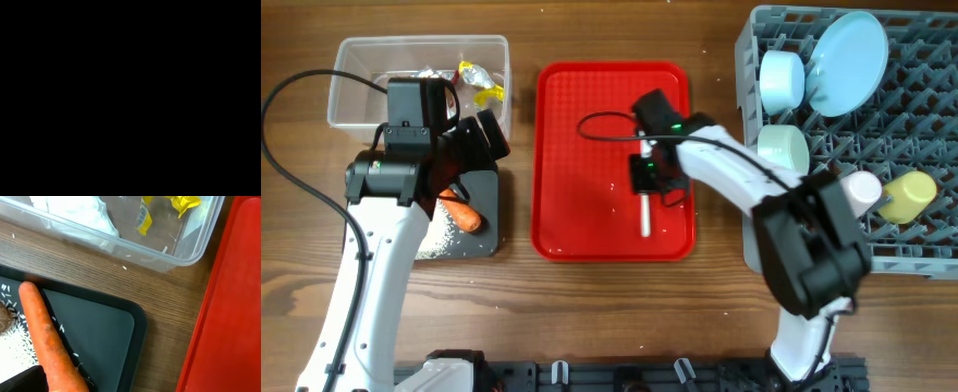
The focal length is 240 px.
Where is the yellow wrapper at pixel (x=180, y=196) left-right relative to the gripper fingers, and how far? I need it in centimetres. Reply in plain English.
Lining my fingers up with the yellow wrapper at pixel (x=180, y=196) takes a sideways move of 1.9 cm right.
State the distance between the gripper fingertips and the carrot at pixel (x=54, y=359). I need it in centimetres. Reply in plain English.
Straight-line range from the fingertips to the carrot at pixel (x=54, y=359): 18.5 cm.
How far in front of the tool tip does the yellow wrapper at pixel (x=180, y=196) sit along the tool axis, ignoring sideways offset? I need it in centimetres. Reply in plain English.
The approach-axis offset between the TCP and the yellow wrapper at pixel (x=180, y=196) is 23.4 cm.
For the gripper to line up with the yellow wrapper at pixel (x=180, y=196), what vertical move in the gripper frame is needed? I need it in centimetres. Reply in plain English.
The TCP, moving up or down in the tool frame to center on the yellow wrapper at pixel (x=180, y=196), needs to go 5.2 cm up.
